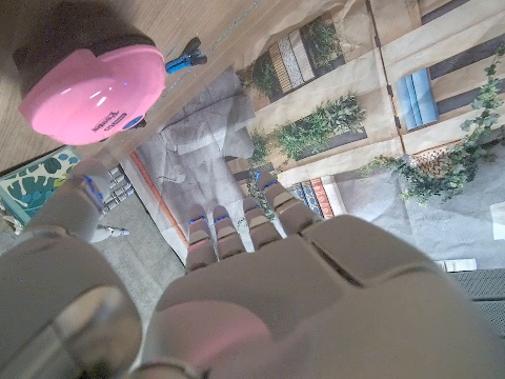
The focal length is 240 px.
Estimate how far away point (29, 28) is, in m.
0.170
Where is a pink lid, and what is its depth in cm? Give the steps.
Location: (91, 99)
Edges: (46, 134), (155, 47)
Size in the image = sqrt((155 - 46)^2 + (134 - 47)^2) = 139 px
Real size: about 10.3 cm
Depth = focal length * real size / size in the image = 240 * 10.3 / 139 = 17.8 cm
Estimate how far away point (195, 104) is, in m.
0.837
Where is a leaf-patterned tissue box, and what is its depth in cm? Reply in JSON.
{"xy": [25, 187], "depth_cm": 37.4}
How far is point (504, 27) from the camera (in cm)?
46.3
